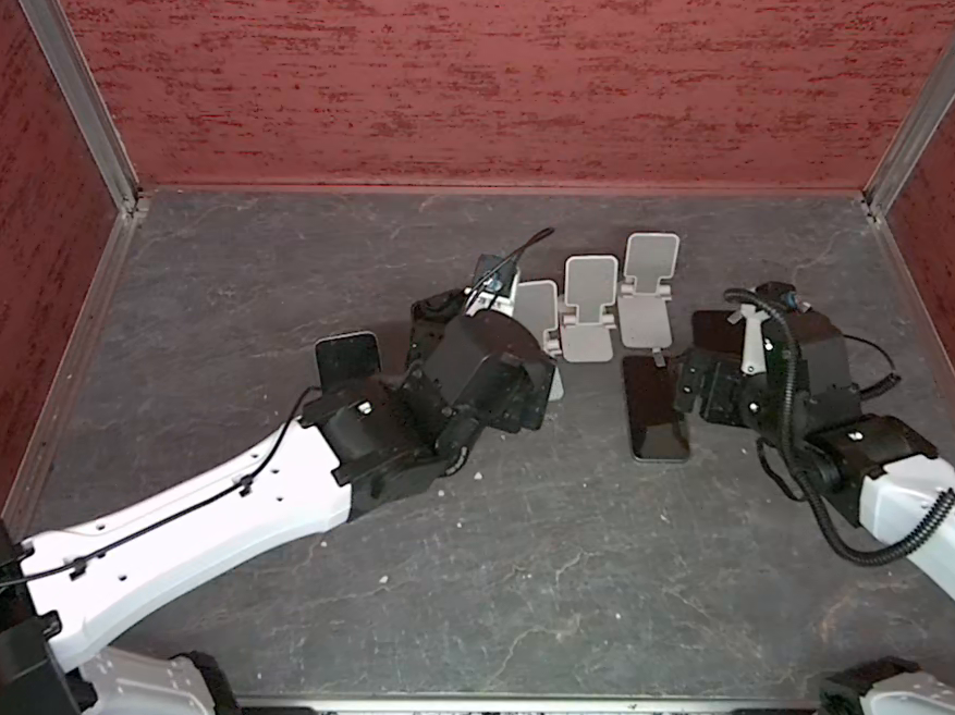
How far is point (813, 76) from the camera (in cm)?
110.0
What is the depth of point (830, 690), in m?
0.688
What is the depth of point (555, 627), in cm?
83.4
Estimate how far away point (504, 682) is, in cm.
80.1
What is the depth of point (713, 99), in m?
1.118
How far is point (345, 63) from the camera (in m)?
1.077
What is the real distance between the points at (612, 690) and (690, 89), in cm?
76.9
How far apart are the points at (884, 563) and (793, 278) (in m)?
0.662
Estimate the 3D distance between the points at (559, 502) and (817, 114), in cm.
68.3
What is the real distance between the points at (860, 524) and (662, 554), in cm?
32.2
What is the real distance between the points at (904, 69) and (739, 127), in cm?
22.7
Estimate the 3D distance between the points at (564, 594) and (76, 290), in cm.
80.2
